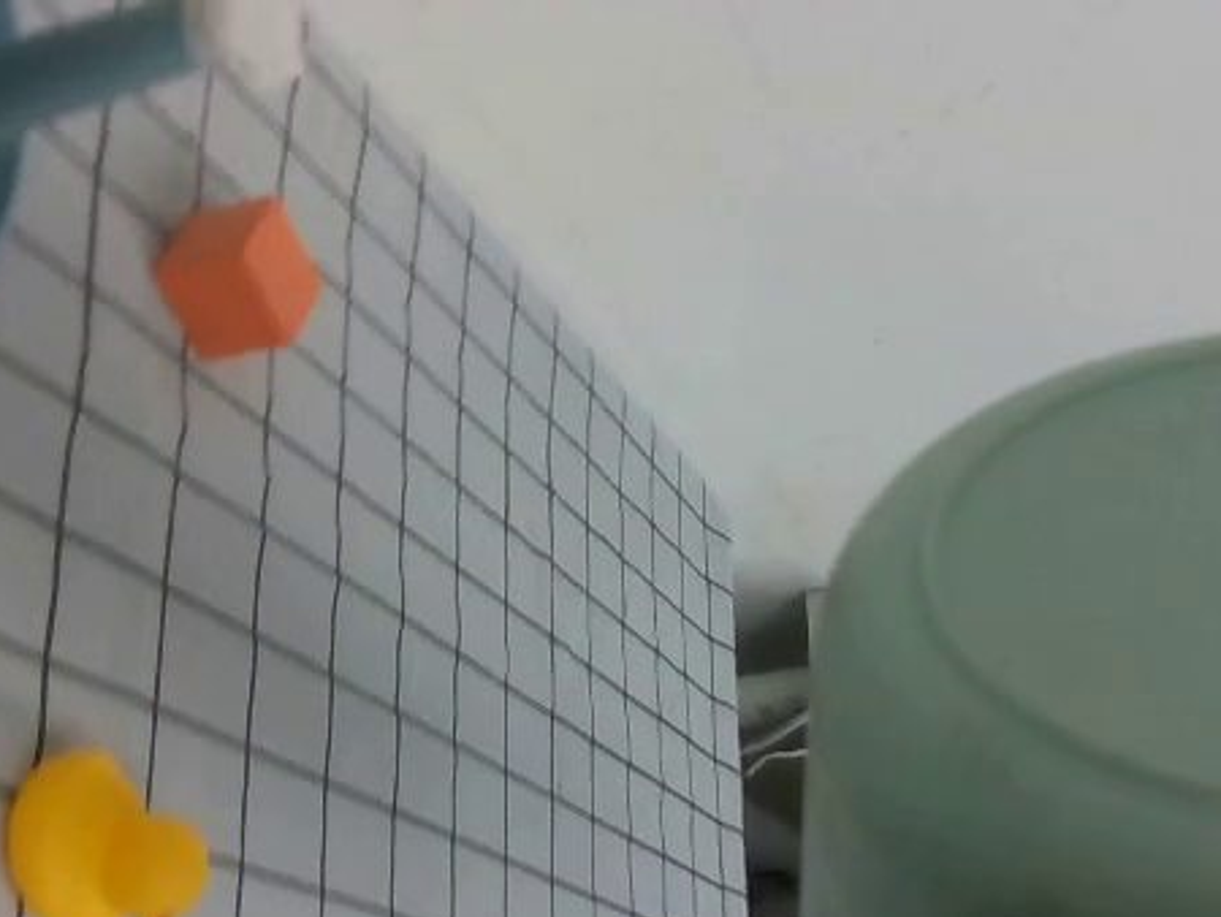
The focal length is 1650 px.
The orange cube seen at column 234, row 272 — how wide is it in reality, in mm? 40 mm
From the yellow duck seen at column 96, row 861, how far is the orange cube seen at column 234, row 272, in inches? 6.2 in
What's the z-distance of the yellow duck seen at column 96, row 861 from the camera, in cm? 37.0 cm
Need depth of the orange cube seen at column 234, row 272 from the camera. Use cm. 43.0 cm
